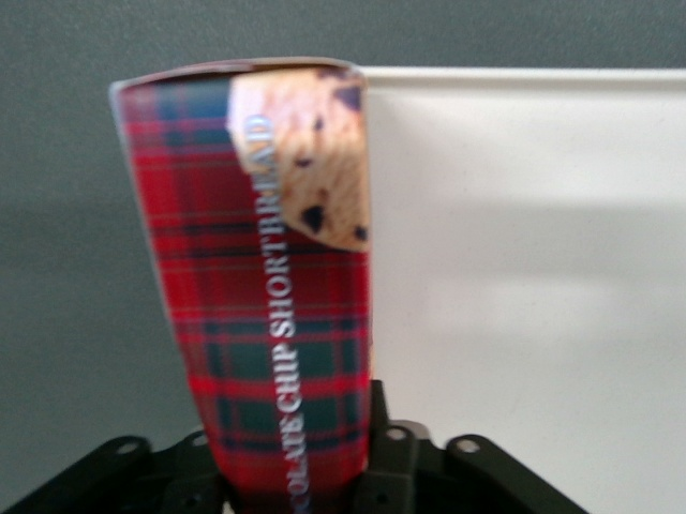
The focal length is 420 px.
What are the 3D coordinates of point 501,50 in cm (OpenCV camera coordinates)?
(5.6, -7.7, 14.9)

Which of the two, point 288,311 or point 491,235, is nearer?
point 288,311

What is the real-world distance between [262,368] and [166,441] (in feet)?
0.550

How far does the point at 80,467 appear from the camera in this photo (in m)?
0.104

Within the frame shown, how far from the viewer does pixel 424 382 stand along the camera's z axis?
194 millimetres

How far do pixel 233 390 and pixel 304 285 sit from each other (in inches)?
1.01

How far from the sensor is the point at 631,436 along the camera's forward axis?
196 mm

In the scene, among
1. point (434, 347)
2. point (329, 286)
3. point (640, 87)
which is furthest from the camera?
point (434, 347)

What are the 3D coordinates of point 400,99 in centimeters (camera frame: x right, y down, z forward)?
(2.1, -6.2, 15.7)

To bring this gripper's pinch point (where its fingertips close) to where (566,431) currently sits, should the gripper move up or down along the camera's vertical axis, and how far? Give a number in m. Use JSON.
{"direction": "down", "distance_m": 0.028}

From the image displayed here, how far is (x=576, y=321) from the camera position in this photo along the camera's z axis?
0.590 feet

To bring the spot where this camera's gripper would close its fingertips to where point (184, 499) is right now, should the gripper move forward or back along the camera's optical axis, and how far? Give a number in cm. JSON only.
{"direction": "back", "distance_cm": 7.7}

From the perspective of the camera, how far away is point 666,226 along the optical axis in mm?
165

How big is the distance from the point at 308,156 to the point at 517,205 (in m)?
0.127

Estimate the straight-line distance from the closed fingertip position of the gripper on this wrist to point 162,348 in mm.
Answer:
79

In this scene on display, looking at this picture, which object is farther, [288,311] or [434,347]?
[434,347]

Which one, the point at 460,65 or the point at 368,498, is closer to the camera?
the point at 368,498

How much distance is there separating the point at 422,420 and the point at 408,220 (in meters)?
0.099

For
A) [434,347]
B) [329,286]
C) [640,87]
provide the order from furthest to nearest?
[434,347] > [640,87] > [329,286]

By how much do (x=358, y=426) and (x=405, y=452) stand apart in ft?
0.101

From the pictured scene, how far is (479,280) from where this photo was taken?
6.96 inches

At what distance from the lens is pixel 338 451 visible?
8.5 cm

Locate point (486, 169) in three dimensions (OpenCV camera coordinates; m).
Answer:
(0.055, -0.037, 0.163)

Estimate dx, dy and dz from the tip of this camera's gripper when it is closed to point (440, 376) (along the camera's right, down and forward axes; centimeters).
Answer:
(5.6, 0.0, 2.9)

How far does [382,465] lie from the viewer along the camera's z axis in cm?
9.9

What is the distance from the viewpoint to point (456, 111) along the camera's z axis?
157mm
